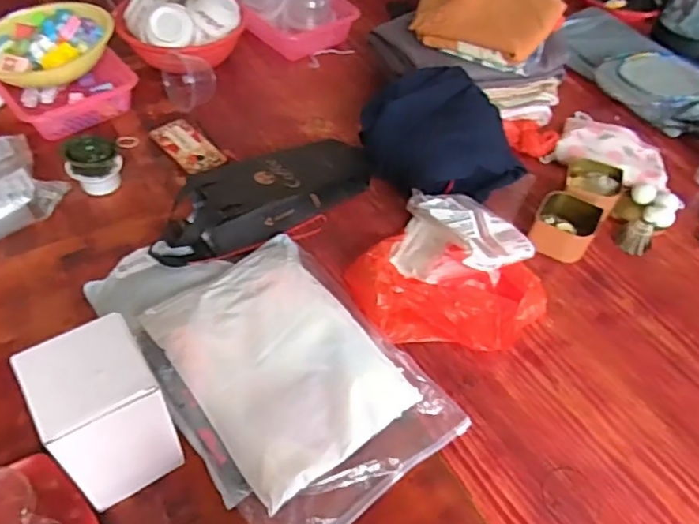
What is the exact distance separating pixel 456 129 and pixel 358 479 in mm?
553

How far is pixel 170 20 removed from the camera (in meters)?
1.11

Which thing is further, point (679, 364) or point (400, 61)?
point (400, 61)

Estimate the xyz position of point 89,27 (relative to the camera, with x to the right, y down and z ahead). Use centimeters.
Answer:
(-49.6, -44.8, 110.9)

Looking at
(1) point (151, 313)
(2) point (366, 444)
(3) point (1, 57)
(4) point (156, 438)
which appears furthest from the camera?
(3) point (1, 57)

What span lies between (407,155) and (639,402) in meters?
0.51

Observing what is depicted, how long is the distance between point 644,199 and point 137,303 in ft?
2.91

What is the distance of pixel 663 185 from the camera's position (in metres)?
1.07

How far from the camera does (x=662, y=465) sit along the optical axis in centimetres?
75.7

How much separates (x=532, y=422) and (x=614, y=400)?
130 millimetres

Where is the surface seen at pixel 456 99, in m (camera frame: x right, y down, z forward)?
(0.179, -0.271, 0.971)

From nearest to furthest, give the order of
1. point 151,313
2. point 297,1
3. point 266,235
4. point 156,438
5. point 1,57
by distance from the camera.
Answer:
point 156,438 < point 151,313 < point 266,235 < point 1,57 < point 297,1

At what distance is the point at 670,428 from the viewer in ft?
2.61

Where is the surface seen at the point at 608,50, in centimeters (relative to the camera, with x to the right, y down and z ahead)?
(59.9, -49.1, 134.6)

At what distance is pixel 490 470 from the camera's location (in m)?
0.73

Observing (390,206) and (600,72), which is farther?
(600,72)

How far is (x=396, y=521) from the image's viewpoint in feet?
2.22

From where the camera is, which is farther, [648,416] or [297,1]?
[297,1]

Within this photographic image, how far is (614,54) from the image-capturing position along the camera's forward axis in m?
1.34

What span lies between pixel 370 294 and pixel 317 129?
46.7 centimetres

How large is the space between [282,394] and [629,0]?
1.49 metres

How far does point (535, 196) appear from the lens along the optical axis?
1049 millimetres

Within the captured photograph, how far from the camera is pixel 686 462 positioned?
2.522ft
